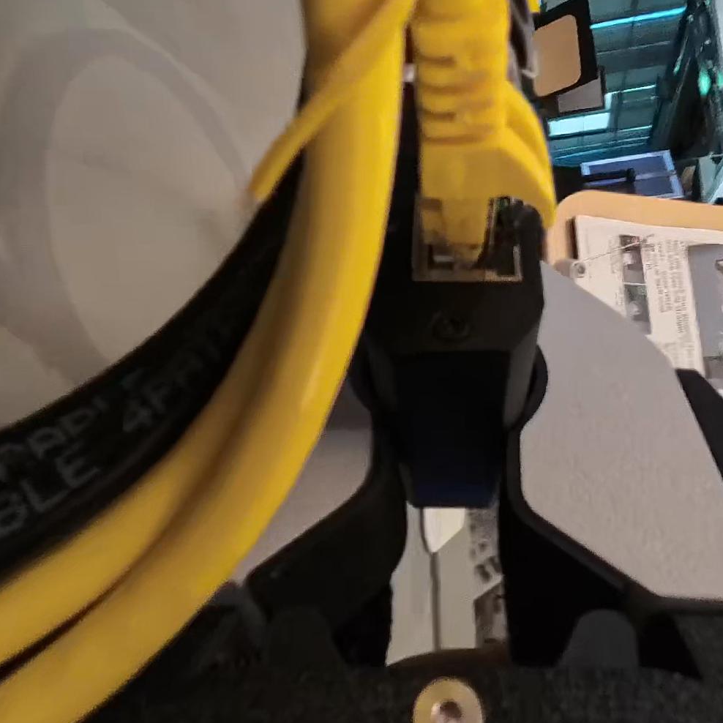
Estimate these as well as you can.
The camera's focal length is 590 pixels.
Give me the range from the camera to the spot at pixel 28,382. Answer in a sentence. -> The image puts the spot at pixel 28,382 at a depth of 0.148 m.
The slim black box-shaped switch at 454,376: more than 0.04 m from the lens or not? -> Yes
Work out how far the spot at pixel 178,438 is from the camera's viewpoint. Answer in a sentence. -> The depth at the spot at pixel 178,438 is 0.060 m.
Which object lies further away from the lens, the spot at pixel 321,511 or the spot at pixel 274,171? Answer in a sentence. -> Of the spot at pixel 321,511 and the spot at pixel 274,171, the one with the larger depth is the spot at pixel 321,511.
